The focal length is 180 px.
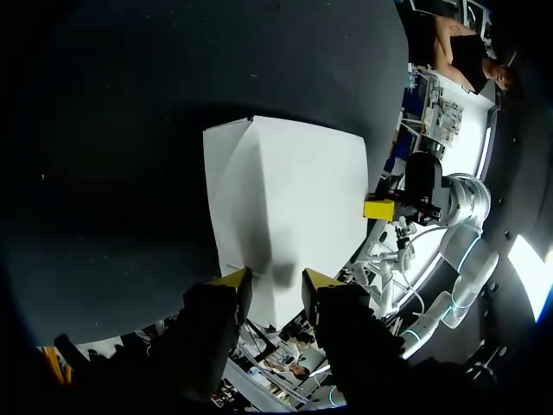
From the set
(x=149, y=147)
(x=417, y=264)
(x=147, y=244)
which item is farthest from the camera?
(x=417, y=264)

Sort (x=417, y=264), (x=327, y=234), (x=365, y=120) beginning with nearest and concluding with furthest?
(x=327, y=234)
(x=365, y=120)
(x=417, y=264)

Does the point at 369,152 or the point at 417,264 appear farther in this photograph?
the point at 417,264

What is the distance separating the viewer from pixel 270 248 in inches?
4.04

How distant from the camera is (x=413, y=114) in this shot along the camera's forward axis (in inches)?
113.07

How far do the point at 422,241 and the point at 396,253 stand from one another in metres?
3.475

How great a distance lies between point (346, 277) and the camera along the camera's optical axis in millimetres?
1863

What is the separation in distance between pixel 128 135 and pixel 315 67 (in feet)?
0.564

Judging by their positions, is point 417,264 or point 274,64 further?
point 417,264

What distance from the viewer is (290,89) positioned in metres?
0.139

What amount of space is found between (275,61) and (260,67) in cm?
1.6

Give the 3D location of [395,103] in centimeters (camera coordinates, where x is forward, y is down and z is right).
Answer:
(39.6, -29.4, 34.5)

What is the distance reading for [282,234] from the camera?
10.8cm

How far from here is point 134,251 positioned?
0.100 m

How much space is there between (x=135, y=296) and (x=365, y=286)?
182.4 cm

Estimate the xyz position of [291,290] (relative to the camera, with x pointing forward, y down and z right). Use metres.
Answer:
(0.124, 0.065, 0.010)

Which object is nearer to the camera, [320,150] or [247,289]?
[247,289]

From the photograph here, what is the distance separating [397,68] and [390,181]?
983 millimetres

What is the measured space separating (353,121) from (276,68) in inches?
6.96

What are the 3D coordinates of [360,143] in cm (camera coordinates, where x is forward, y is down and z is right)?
(21.7, -8.0, 11.0)

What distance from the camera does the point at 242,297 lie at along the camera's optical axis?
0.087m

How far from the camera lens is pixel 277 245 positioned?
10.6 centimetres

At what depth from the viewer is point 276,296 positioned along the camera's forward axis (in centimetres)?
11.1
